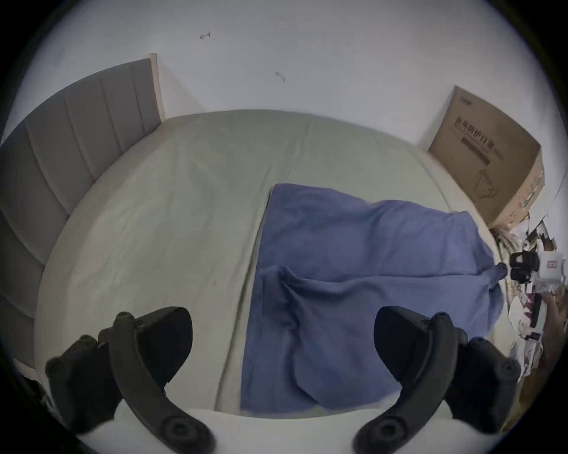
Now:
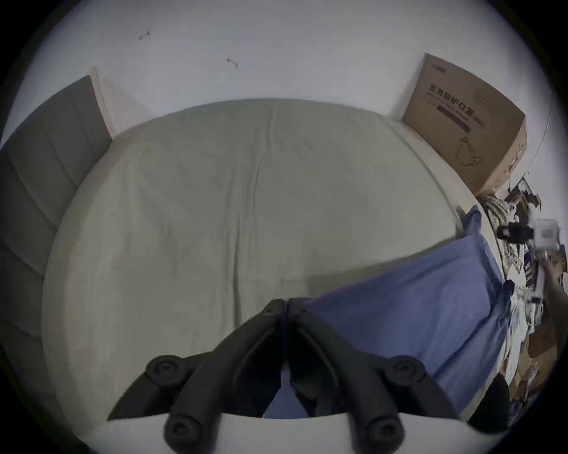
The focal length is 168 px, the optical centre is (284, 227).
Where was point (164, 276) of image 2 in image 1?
[195, 229]
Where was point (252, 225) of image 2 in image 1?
[278, 205]
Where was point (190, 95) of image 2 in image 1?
[238, 98]
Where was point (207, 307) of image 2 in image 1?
[226, 258]
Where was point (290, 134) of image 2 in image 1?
[322, 145]
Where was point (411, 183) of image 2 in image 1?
[425, 204]
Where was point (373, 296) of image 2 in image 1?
[372, 281]
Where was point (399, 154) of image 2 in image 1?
[418, 178]
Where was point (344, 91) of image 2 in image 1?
[377, 116]
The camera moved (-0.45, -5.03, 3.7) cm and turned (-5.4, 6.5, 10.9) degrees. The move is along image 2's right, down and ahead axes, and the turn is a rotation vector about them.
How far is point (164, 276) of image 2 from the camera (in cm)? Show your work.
Same point in image 1: (195, 229)
Lens distortion: too large to triangulate
Estimated depth ≈ 16.4 cm
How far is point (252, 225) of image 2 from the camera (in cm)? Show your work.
Same point in image 1: (278, 205)
Lens distortion: small
Corrected for the turn = (278, 205) rotated by (5.4, -6.5, -10.9) degrees = (253, 192)
Disparity in y = 192 − 225 = -33 px
Pixels from centre = 192 − 227 = -35 px
Depth = (focal length × move down − pixels from centre × move ahead) / disparity = (168 × (-5.03) − (-35) × 3.7) / (-33) = (-845.04 − (-129.5)) / (-33) = -715.54 / (-33) = 21.7 cm
